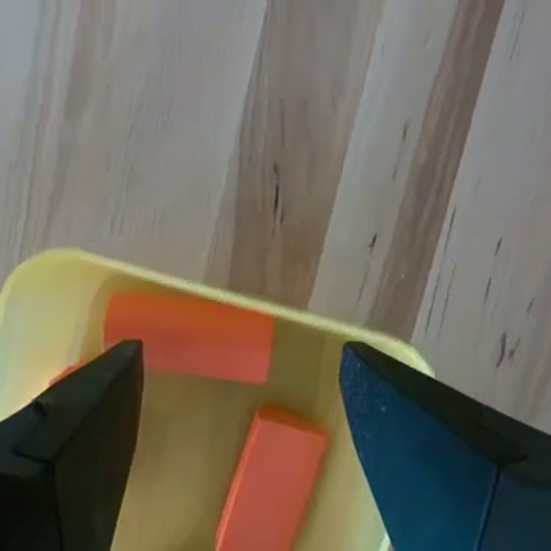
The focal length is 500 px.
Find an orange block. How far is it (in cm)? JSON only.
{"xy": [271, 489], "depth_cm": 19.4}
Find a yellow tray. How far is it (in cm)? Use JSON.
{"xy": [196, 410], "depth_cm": 20.8}
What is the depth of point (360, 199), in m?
0.197
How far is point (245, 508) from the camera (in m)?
0.193
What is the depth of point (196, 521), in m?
0.214
